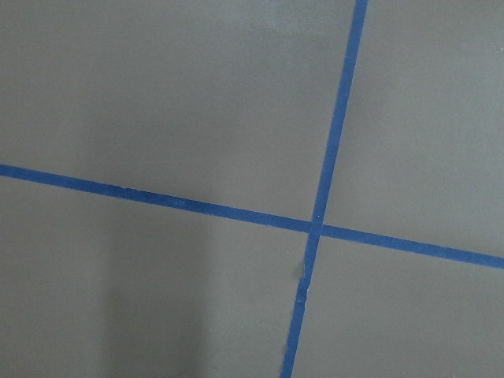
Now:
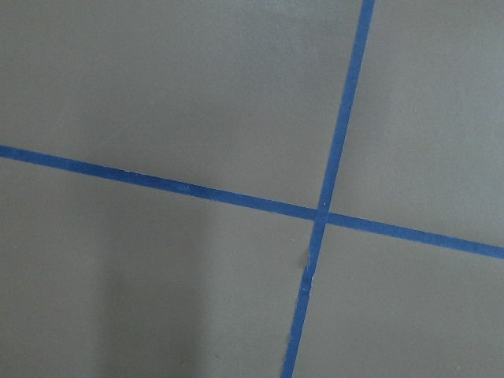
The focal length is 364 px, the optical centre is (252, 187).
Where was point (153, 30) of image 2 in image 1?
[147, 48]
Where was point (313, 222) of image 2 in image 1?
[307, 234]
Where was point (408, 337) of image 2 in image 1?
[403, 346]
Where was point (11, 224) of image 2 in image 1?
[11, 241]
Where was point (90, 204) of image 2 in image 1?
[88, 220]
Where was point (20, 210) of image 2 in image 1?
[19, 227]
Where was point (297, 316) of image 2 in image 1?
[293, 327]
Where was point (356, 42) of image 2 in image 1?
[347, 57]
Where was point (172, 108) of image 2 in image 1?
[166, 124]
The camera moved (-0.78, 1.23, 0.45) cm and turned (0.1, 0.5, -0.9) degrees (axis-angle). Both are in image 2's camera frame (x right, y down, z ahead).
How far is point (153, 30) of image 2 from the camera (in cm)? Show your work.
Same point in image 1: (147, 48)
Lens distortion: small
Corrected for the turn = (147, 48) rotated by (-0.1, -0.5, 0.9) degrees = (146, 47)
Parallax in y = 47 - 30 = 17 px
Pixels from centre = 47 - 187 = -140 px
Depth = (focal length × move down - pixels from centre × move ahead) / parallax = (364 × 1.23 - (-140) × 0.45) / 17 = (447.72 - (-63)) / 17 = 510.72 / 17 = 30.0 cm
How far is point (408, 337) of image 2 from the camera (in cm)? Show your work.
Same point in image 1: (403, 346)
Lens distortion: small
Corrected for the turn = (403, 346) rotated by (-0.1, -0.5, 0.9) degrees = (397, 349)
Parallax in y = 349 - 337 = 12 px
Pixels from centre = 349 - 187 = 162 px
Depth = (focal length × move down - pixels from centre × move ahead) / parallax = (364 × 1.23 - 162 × 0.45) / 12 = (447.72 - 72.9) / 12 = 374.82 / 12 = 31.2 cm
